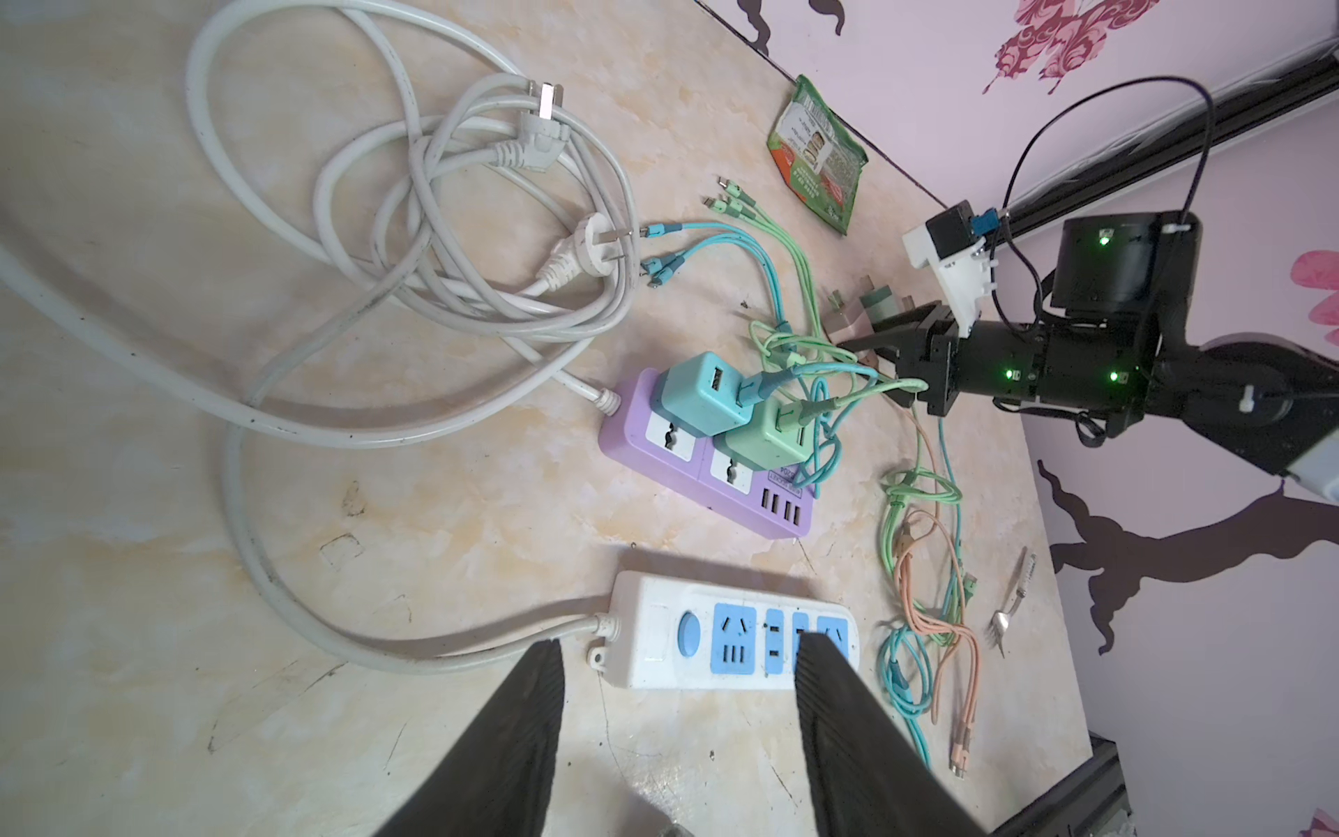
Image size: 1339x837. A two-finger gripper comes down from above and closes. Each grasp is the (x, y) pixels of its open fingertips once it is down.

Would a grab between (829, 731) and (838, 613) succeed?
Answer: No

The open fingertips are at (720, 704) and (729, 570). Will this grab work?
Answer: Yes

